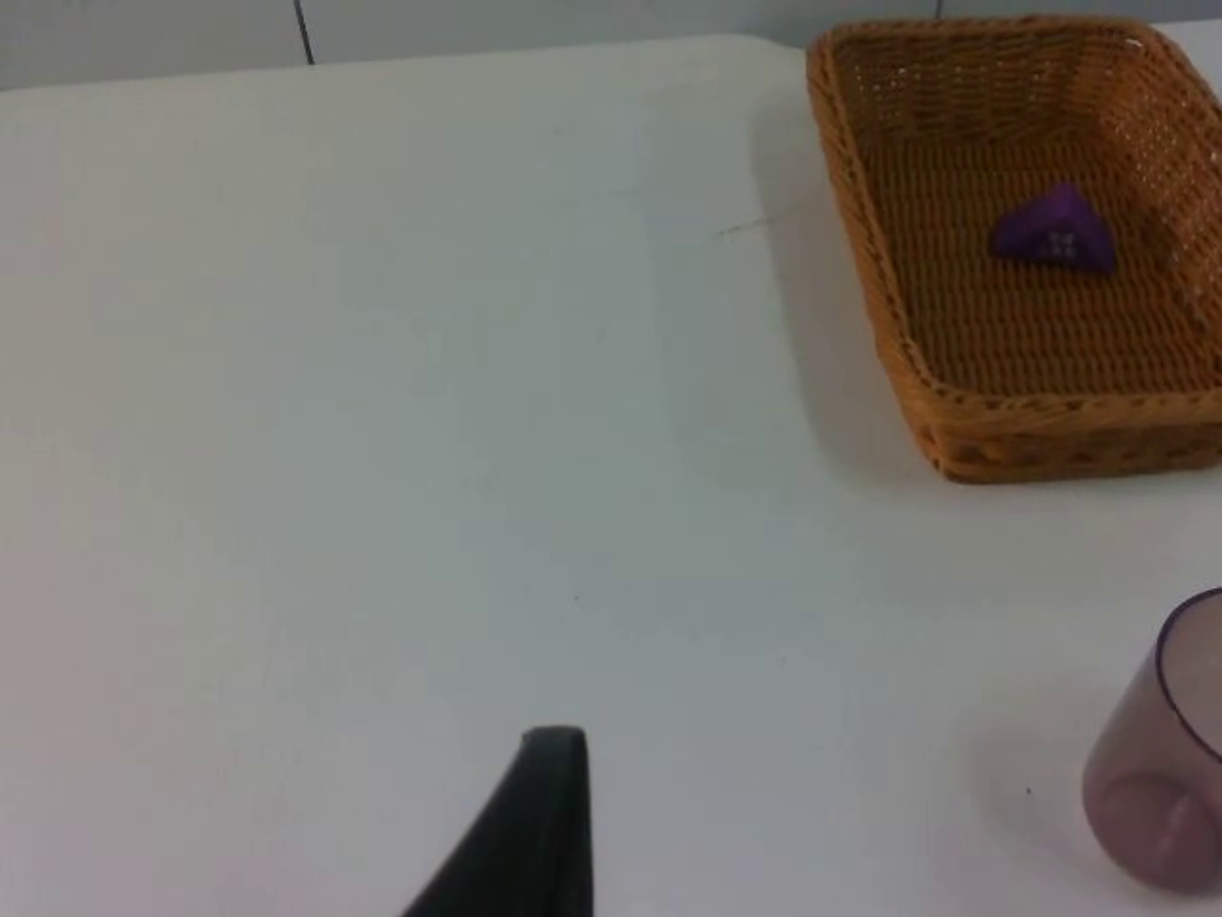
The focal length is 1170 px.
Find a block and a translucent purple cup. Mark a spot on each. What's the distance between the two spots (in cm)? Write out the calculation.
Block: pixel (1053, 232), depth ≈ 58.5 cm
Translucent purple cup: pixel (1169, 774), depth ≈ 35.3 cm
Gap across the image ≈ 21.7 cm
Depth gap = 58.5 − 35.3 = 23.2 cm
Distance = √(gap across the image² + depth gap²) = √(21.7² + 23.2²) = 31.8 cm
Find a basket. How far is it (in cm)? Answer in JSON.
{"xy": [871, 232], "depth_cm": 53.9}
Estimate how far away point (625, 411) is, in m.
0.55
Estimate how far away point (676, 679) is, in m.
0.46
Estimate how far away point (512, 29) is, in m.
0.76
